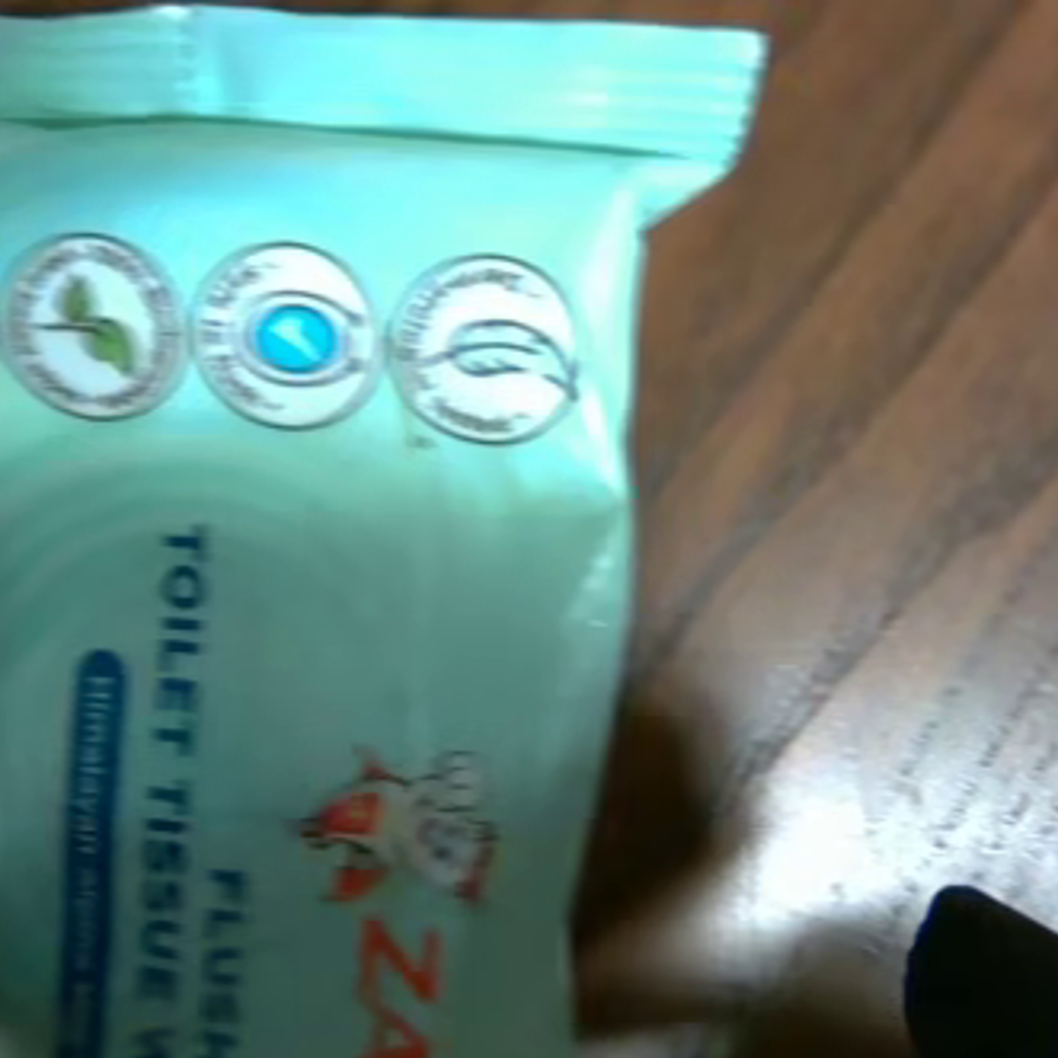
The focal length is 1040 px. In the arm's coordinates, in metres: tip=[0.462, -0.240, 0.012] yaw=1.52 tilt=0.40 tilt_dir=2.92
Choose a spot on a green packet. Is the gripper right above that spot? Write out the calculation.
Green packet: pixel (52, 688)
Where the gripper would land: (390, 884)
Error right in the image ≈ -0.029 m
Error up in the image ≈ 0.026 m
Image right, in the arm's axes = (cos(yaw), sin(yaw)) = (cos(1.52), sin(1.52)) = (0.051, 0.999)
Image up, in the arm's axes = (-sin(yaw), cos(yaw)) = (-0.999, 0.051)
Move = error right · image right + error up · image up = -0.029 · (0.051, 0.999) + 0.026 · (-0.999, 0.051) = (-0.027, -0.028) m
New position = tip + move = (0.462, -0.240) + (-0.027, -0.028) = (0.435, -0.268) m
Length of the move = √((-0.027)² + (-0.028)²) = 0.039 m
Lined up (within 0.02 m)? 0.039 ≥ 0.02, so no
